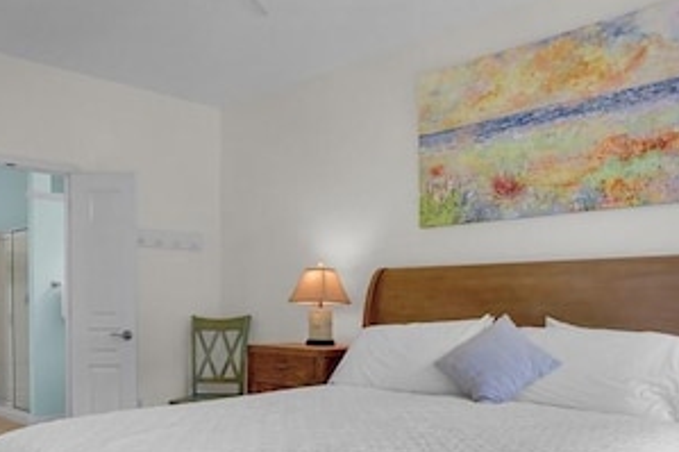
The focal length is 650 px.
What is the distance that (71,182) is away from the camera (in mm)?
4586

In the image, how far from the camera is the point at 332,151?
4.53 meters

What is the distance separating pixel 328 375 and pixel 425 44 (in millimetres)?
2055

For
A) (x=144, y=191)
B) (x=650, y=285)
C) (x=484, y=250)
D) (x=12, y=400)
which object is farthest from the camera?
(x=12, y=400)

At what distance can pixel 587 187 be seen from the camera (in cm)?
326

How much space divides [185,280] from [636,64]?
137 inches

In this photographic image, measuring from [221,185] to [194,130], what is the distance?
1.56 feet

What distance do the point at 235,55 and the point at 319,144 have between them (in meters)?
0.80

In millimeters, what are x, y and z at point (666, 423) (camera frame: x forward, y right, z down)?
(2195, 1144, 697)

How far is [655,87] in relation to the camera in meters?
3.10

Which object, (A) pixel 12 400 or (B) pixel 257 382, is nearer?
(B) pixel 257 382

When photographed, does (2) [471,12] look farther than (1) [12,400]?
No

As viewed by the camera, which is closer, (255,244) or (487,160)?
(487,160)

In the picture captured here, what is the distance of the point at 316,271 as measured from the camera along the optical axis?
4117 millimetres

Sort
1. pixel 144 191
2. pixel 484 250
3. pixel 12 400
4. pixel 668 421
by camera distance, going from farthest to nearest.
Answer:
pixel 12 400, pixel 144 191, pixel 484 250, pixel 668 421

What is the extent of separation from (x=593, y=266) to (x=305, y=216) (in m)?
2.14

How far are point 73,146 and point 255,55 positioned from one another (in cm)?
144

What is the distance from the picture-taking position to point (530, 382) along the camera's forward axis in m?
2.64

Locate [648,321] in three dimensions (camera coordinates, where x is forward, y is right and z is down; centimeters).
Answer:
(286, 138, 44)

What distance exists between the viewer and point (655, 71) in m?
3.12

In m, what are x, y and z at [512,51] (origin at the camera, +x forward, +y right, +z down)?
(3.62, 0.92, -0.91)

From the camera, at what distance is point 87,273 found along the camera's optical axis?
15.0ft

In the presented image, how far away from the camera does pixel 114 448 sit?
5.92ft
